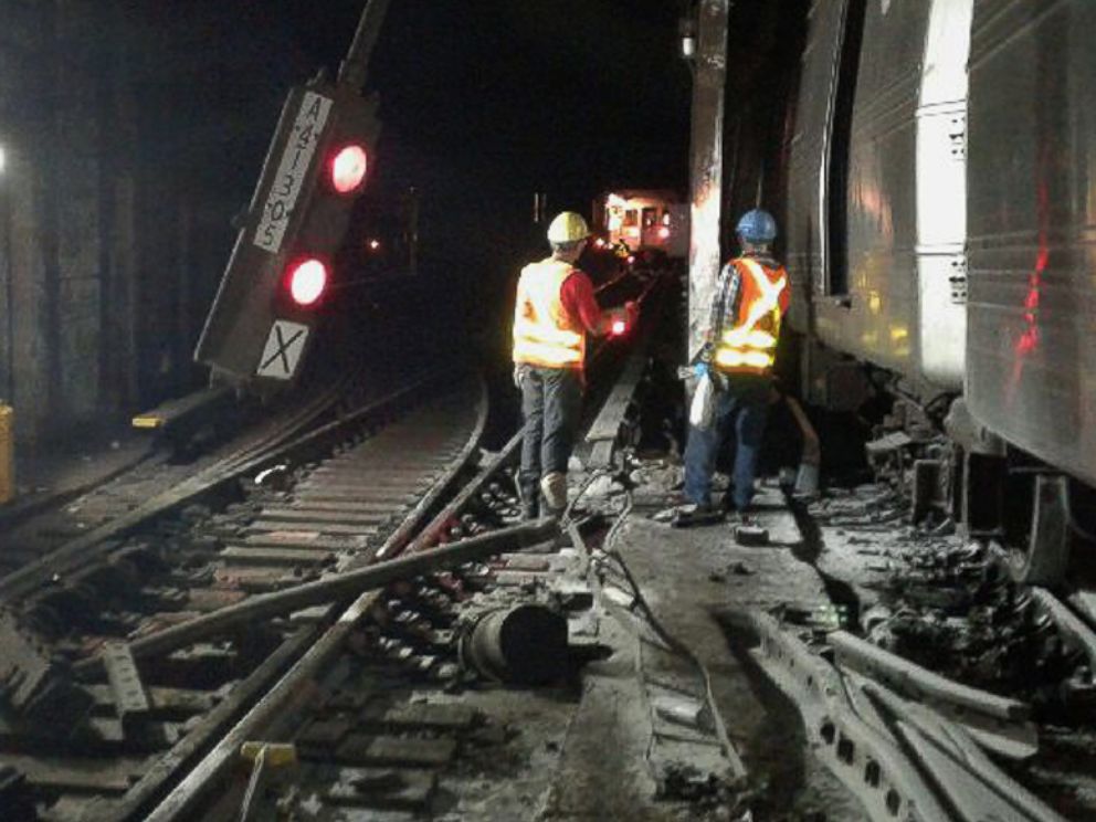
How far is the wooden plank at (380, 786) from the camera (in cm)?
488.3
